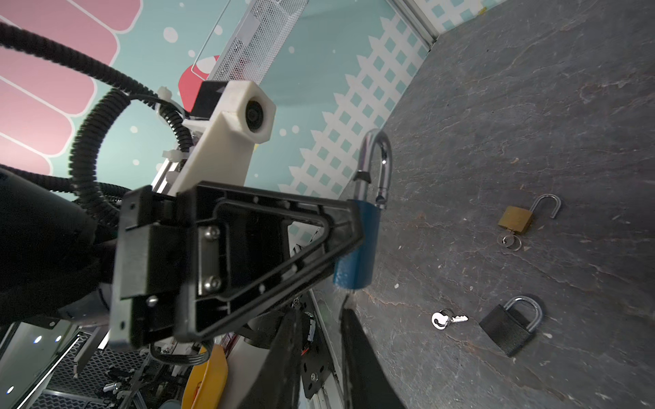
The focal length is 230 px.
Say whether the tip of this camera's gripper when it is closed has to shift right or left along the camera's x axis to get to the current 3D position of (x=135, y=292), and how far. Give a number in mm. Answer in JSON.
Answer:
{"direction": "left", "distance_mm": 73}

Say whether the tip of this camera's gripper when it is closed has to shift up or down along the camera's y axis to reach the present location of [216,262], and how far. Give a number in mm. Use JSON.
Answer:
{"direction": "up", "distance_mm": 22}

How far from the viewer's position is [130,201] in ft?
0.343

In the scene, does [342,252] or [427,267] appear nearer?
[342,252]

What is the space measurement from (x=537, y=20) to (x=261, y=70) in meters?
0.491

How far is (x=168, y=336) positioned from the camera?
10.0 centimetres

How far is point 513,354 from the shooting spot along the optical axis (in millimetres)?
206

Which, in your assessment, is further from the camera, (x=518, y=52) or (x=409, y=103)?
(x=409, y=103)

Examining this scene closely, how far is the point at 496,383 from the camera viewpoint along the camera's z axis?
0.683 ft

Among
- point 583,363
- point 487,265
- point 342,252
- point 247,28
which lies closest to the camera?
point 342,252

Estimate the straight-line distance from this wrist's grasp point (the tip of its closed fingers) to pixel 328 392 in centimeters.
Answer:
35.2

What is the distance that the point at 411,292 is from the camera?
32.2 cm

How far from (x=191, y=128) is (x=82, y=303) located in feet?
0.395

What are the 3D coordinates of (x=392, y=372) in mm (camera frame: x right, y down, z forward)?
(89, 209, 290)

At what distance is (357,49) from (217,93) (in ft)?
2.088

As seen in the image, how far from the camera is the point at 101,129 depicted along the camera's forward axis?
12.2cm

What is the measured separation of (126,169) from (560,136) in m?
0.835

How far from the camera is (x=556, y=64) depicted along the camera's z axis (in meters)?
0.309

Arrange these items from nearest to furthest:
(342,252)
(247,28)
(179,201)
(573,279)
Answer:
(342,252)
(179,201)
(573,279)
(247,28)

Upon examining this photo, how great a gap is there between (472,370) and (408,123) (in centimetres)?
45.5

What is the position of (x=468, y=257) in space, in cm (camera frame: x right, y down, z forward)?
(18.1, 7.2, 28.2)

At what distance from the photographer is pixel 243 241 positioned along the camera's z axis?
0.374ft

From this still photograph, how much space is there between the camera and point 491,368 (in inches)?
8.49

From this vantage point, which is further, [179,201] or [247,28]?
[247,28]

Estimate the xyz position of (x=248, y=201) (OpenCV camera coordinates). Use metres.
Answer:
(-0.035, 0.003, 0.108)

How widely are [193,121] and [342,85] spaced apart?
60.2 cm

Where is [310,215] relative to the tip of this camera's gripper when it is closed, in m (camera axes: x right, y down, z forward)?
(-0.004, -0.043, 0.004)
